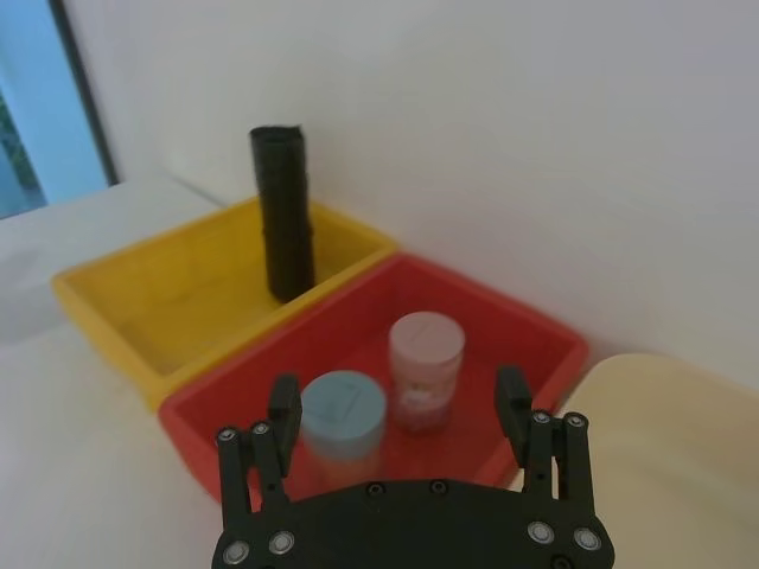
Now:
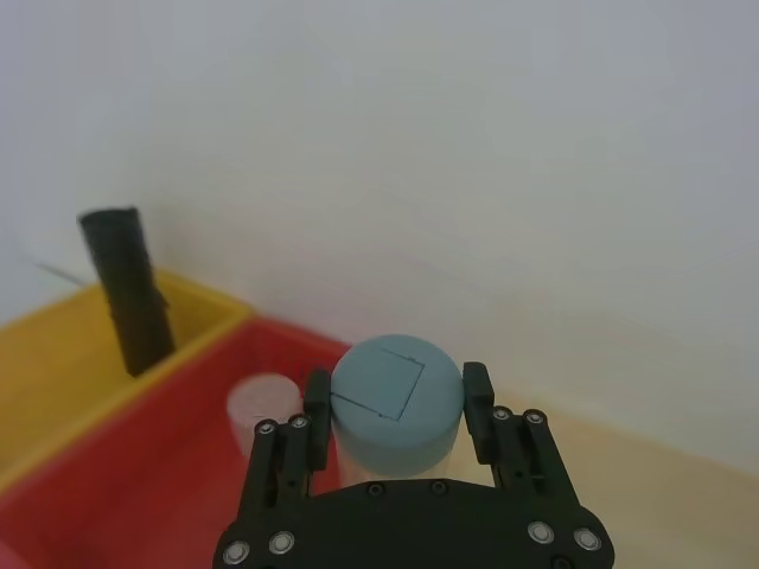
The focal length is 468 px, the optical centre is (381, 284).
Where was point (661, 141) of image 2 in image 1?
out of view
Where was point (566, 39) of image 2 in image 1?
out of view
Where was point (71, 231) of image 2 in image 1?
[217, 150]
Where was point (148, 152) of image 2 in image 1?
[315, 71]
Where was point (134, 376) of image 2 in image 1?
[275, 297]
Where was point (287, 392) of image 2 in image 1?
[450, 334]
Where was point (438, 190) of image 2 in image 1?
[665, 131]
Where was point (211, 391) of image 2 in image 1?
[354, 322]
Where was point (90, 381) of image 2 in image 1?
[234, 295]
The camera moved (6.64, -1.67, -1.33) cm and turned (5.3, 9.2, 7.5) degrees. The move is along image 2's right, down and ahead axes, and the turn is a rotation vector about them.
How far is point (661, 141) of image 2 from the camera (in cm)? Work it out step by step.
Match in image 1: out of view, so can't triangulate
Estimated depth ≈ 22.2 cm
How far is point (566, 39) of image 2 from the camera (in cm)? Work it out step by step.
Match in image 1: out of view, so can't triangulate
Estimated depth ≈ 22.1 cm
